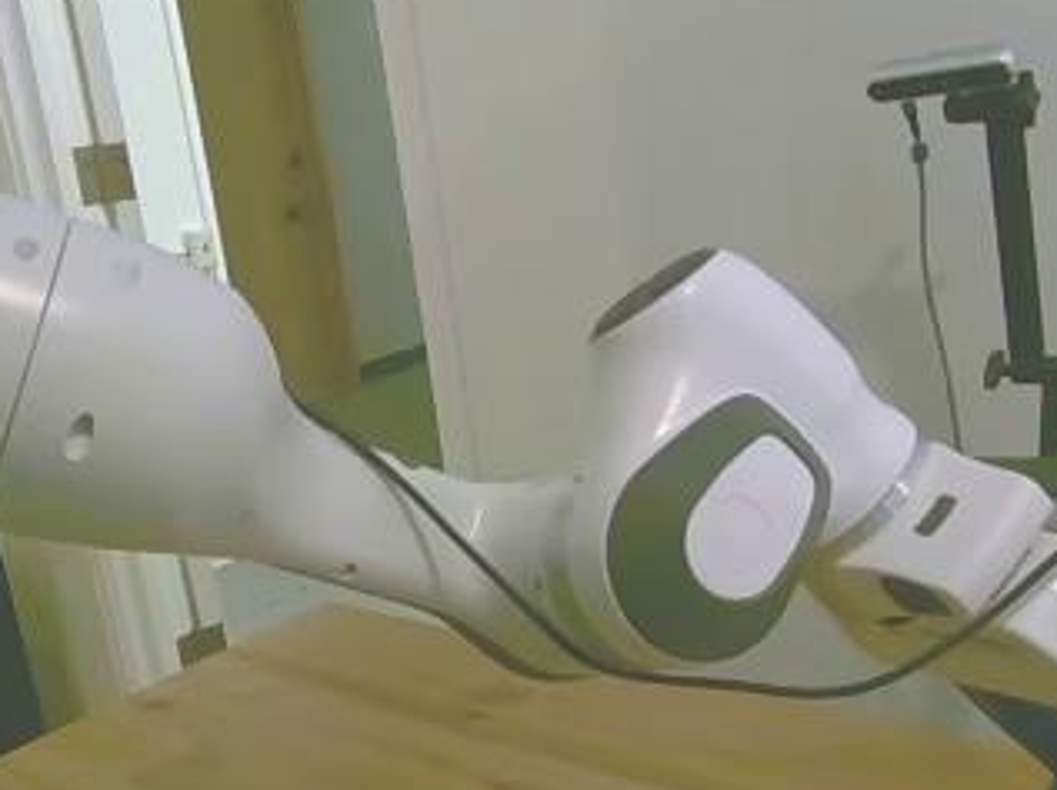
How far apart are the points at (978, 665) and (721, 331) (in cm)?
20.2
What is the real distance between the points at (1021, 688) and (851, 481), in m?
0.126
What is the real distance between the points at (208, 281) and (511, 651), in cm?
23.6
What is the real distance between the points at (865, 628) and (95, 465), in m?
0.415
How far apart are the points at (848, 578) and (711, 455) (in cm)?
10.5
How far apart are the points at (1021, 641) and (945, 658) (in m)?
0.103
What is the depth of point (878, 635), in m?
0.666
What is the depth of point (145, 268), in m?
0.426
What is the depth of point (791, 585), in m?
0.513
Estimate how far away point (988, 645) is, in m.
0.570
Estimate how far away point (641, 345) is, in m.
0.536
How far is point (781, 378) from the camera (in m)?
0.541
